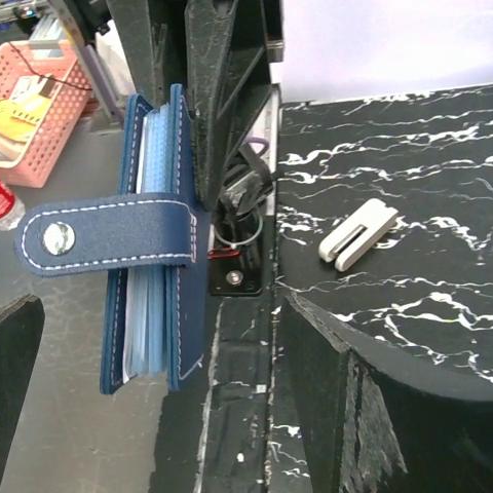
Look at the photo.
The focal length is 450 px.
distance, fingertips to the wallet (inches): 1.2
